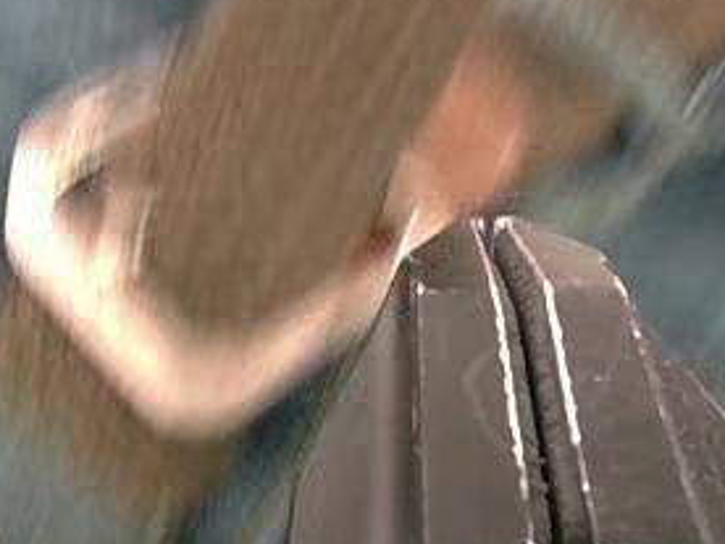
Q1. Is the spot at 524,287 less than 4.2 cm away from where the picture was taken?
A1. no

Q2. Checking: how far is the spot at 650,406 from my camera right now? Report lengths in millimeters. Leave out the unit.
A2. 67

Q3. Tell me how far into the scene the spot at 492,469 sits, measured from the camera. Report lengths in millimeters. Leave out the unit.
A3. 63

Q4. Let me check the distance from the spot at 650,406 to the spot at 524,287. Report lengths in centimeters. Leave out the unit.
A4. 1.4

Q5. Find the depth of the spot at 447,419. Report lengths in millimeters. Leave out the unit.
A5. 65

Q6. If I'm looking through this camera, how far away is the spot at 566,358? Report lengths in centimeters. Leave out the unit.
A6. 6.9

